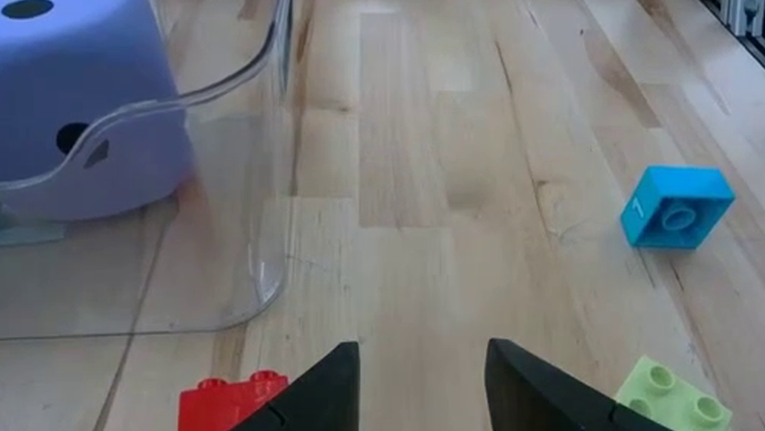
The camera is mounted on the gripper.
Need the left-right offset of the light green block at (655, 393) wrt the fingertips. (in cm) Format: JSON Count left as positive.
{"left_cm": -7.9}
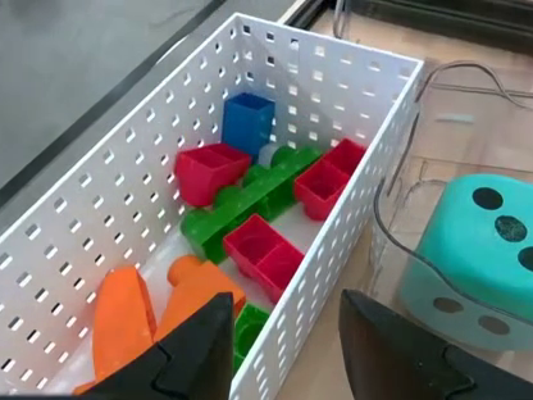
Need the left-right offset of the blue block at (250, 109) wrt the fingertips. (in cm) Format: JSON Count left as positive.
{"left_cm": 1.2}
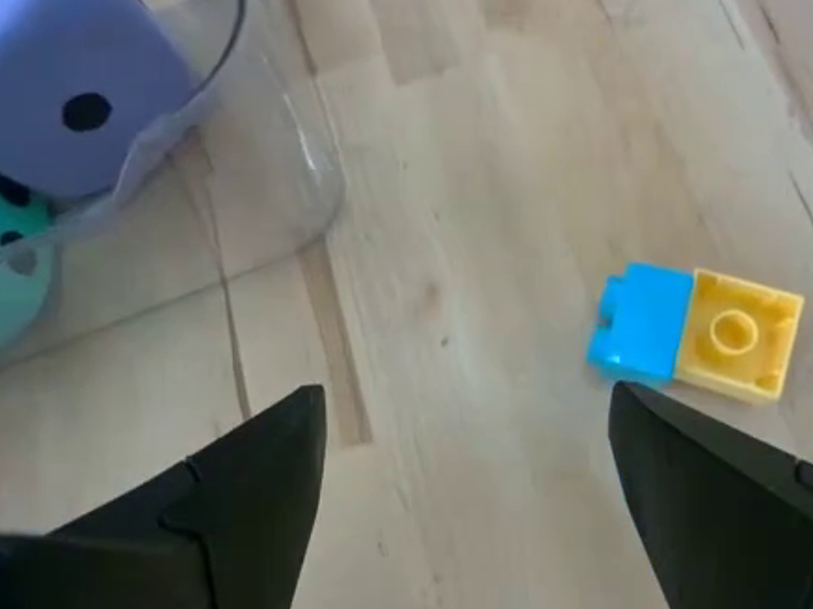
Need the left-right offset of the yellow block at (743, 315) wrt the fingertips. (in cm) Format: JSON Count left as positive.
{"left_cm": -8.7}
